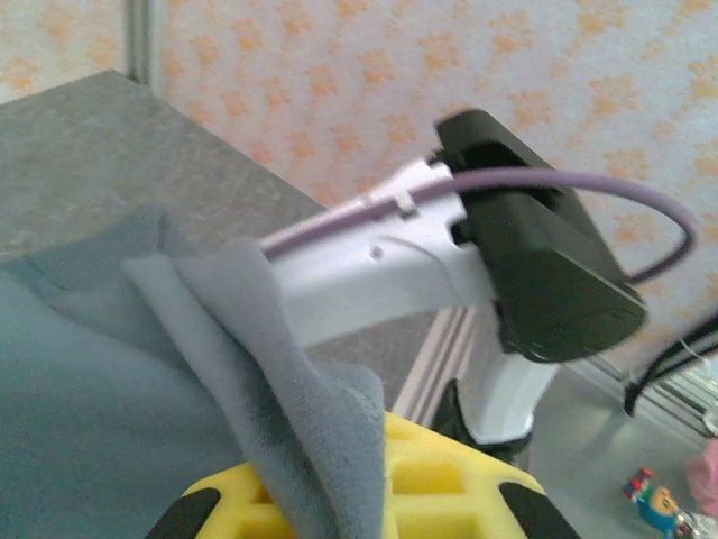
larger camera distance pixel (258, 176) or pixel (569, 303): pixel (258, 176)
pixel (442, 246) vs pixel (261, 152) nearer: pixel (442, 246)
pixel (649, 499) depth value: 55 cm
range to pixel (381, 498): 6 cm
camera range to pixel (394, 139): 68 cm
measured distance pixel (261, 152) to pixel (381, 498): 81 cm
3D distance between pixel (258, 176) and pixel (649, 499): 71 cm
